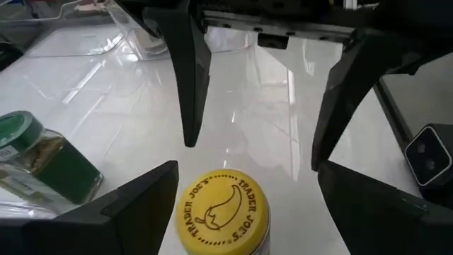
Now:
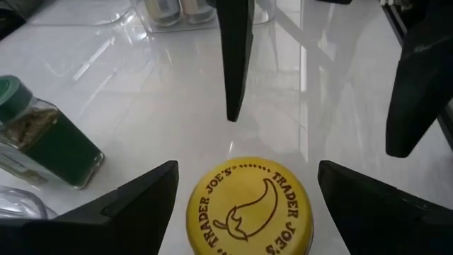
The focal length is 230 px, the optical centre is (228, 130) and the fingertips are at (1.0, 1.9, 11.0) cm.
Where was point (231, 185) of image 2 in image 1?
[208, 191]
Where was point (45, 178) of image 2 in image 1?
[51, 199]
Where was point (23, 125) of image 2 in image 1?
[34, 152]
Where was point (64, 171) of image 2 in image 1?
[68, 191]
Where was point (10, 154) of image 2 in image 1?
[22, 178]
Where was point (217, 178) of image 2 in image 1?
[198, 186]
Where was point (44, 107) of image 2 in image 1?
[51, 135]
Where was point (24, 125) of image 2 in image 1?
[35, 153]
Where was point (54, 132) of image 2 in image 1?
[61, 157]
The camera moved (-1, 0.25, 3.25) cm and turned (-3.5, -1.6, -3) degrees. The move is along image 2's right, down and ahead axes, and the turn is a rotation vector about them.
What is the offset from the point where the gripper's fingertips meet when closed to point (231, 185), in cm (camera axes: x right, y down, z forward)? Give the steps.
Match in image 1: (208, 191)
Lens distortion: small
Without the rotation = (208, 191) rotated by (3.5, 1.6, 3) degrees = (212, 175)
Shift in x = 212 − 231 = -19 px
Pixels from centre = 212 − 228 = -16 px
Depth = (focal length × move right − pixels from centre × move ahead) ÷ shift = (230 × (-1) − (-16) × 3.25) ÷ (-19) = (-230 − (-52)) ÷ (-19) = -178 ÷ (-19) = 9.4 cm
Right of the camera = (x − centre x) × depth ÷ focal length = (231 − 228) × 9.4 ÷ 230 = 0.1 cm
Down from the camera = (y − centre y) × depth ÷ focal length = (185 − 130) × 9.4 ÷ 230 = 2.2 cm
Offset = (right, down, depth) − fingertips = (0.1, 2.2, 9.4) − (1.0, 1.9, 11.0) = (-0.9, 0.3, -1.6) cm
Is that point where the fingertips would close? yes
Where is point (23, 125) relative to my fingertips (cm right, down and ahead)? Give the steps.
Match in image 1: (34, 152)
Lens distortion: small
Without the rotation = (34, 152) rotated by (3.5, 1.6, 3) degrees = (45, 128)
Shift in x = 45 − 23 = 22 px
Pixels from centre = 45 − 228 = -183 px
Depth = (focal length × move right − pixels from centre × move ahead) ÷ shift = (230 × (-1) − (-183) × 3.25) ÷ 22 = (-230 − (-594.75)) ÷ 22 = 364.75 ÷ 22 = 16.6 cm
Right of the camera ≈ -15.0 cm
Down from the camera ≈ -0.4 cm
Offset = (right, down, depth) − fingertips = (-15.0, -0.4, 16.6) − (1.0, 1.9, 11.0) = (-16.0, -2.3, 5.6) cm
Is that point where the fingertips would close? no
